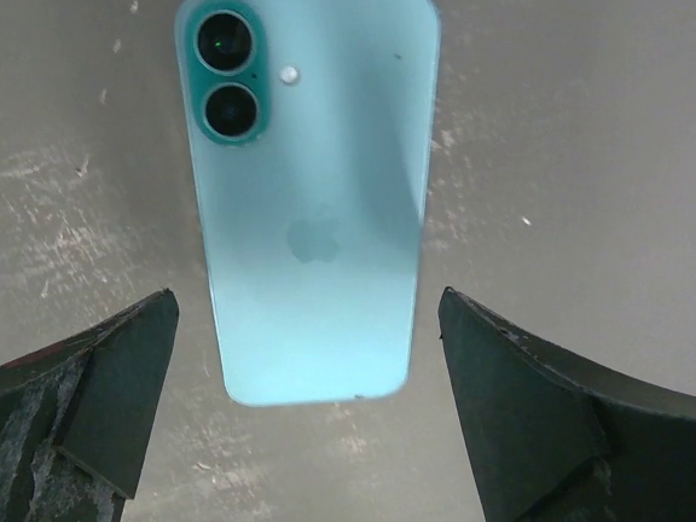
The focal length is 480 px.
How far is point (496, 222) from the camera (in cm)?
16.4
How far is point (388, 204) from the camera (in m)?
0.15
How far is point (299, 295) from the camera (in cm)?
16.7
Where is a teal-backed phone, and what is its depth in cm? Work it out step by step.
Position in the image: (311, 202)
Edges: (197, 196), (425, 193)
Size in the image = √((425 − 197)² + (196 − 193)²) = 228 px
True size ≈ 7.3 cm
Distance = focal length × true size / size in the image = 480 × 7.3 / 228 = 15.4 cm
